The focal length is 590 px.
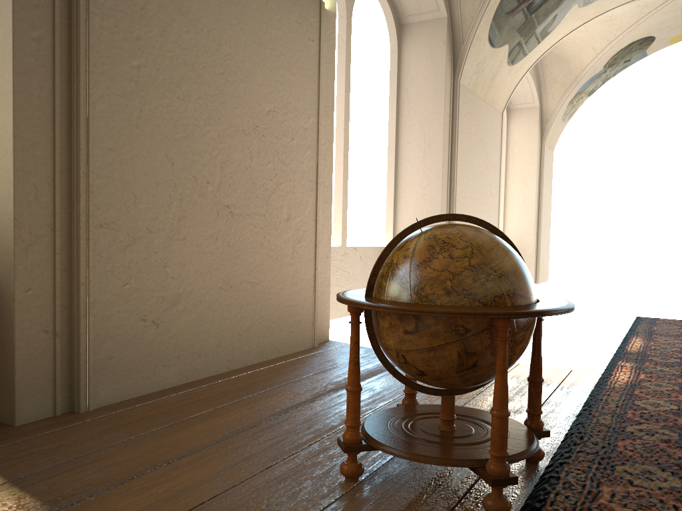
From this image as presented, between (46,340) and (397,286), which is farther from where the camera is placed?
(46,340)

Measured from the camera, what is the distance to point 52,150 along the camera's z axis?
13.3ft

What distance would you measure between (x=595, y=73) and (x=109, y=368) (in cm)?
1665

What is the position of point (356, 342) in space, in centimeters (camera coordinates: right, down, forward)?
(8, 40, 312)

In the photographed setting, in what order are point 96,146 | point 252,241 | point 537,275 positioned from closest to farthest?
1. point 96,146
2. point 252,241
3. point 537,275

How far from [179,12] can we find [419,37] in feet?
22.3

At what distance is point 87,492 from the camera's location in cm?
294

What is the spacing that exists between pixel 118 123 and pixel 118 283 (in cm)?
120

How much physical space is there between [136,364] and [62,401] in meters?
0.62

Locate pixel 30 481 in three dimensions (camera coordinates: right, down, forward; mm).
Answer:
(-1606, 1108, 3053)

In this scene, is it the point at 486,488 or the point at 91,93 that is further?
the point at 91,93

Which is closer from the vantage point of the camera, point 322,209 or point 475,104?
point 322,209

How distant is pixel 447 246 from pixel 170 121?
2904mm

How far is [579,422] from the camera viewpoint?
4158 mm

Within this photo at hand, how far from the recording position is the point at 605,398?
4808mm

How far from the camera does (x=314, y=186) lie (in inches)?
266

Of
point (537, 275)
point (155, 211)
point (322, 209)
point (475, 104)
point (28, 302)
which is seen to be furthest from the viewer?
point (537, 275)

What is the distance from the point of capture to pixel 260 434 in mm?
3841

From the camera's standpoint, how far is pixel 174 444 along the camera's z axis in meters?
3.63

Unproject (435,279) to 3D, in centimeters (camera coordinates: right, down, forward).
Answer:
(46, 6, 288)

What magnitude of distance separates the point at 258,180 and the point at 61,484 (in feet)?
11.6

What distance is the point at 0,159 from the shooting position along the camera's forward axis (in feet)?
12.7

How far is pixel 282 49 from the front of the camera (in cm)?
613
